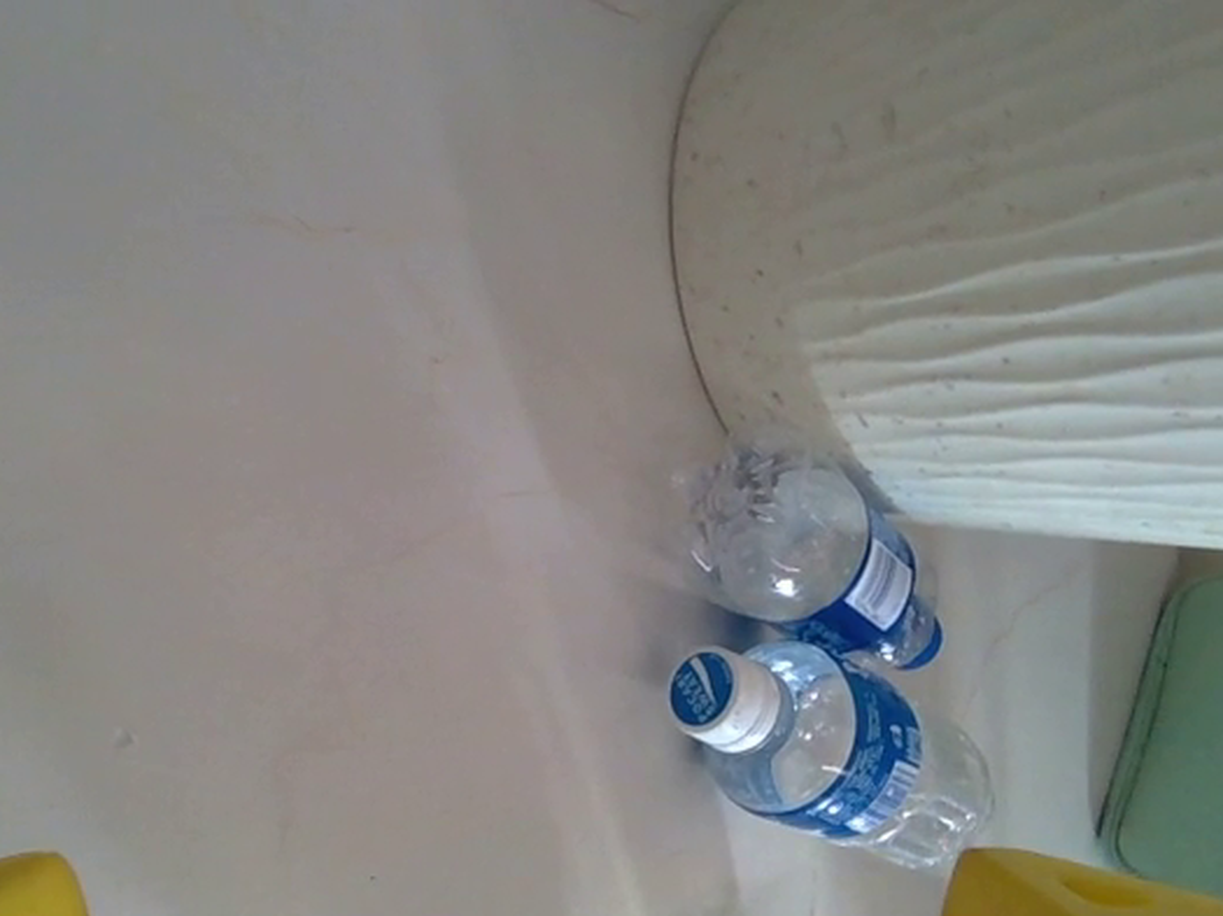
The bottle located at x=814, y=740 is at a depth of 29.6 centimeters.
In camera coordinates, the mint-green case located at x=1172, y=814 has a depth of 57.9 centimeters.
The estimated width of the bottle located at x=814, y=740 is 5.7 centimeters.
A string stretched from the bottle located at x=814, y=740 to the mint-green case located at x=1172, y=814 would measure 44.6 centimeters.
